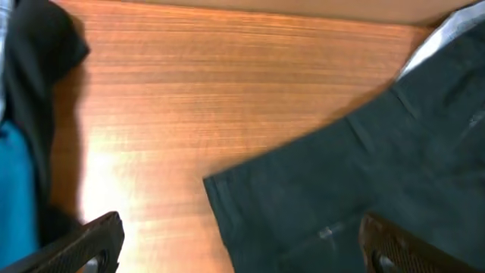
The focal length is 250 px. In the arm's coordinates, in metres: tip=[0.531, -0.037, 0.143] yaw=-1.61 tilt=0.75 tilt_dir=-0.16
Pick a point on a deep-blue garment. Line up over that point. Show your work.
Deep-blue garment: pixel (19, 242)
Going straight down, the gripper lands at: (223, 215)
Gap right in the image ≈ -0.152 m
Gap up in the image ≈ -0.020 m
Image right, in the arm's axes = (cos(yaw), sin(yaw)) = (cos(-1.61), sin(-1.61)) = (-0.039, -0.999)
Image up, in the arm's axes = (-sin(yaw), cos(yaw)) = (0.999, -0.039)
Move = gap right × image right + gap up × image up = -0.152 × (-0.039, -0.999) + (-0.020) × (0.999, -0.039) = (-0.014, 0.153) m
Goal = tip + move = (0.531, -0.037) + (-0.014, 0.153) = (0.517, 0.116) m
Distance to move = √((-0.014)² + 0.153²) = 0.154 m
Lined up already (within 0.02 m)? 0.154 ≥ 0.02, so no
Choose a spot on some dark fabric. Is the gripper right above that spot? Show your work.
Dark fabric: pixel (391, 163)
Going straight down, the gripper lands at: (223, 215)
Gap right in the image ≈ 0.186 m
Gap up in the image ≈ 0.056 m
Image right, in the arm's axes = (cos(yaw), sin(yaw)) = (cos(-1.61), sin(-1.61)) = (-0.039, -0.999)
Image up, in the arm's axes = (-sin(yaw), cos(yaw)) = (0.999, -0.039)
Move = gap right × image right + gap up × image up = 0.186 × (-0.039, -0.999) + 0.056 × (0.999, -0.039) = (0.049, -0.188) m
Goal = tip + move = (0.531, -0.037) + (0.049, -0.188) = (0.580, -0.225) m
Distance to move = √(0.049² + (-0.188)²) = 0.194 m
Lined up (within 0.02 m)? 0.194 ≥ 0.02, so no
